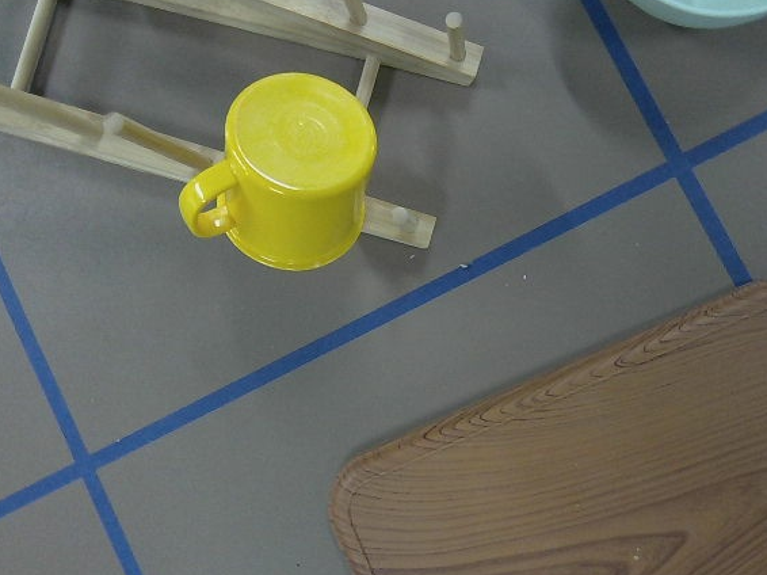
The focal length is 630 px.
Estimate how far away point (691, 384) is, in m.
0.34
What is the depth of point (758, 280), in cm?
35.2
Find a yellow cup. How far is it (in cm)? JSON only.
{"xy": [287, 183], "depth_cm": 26.5}
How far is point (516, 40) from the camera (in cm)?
37.3
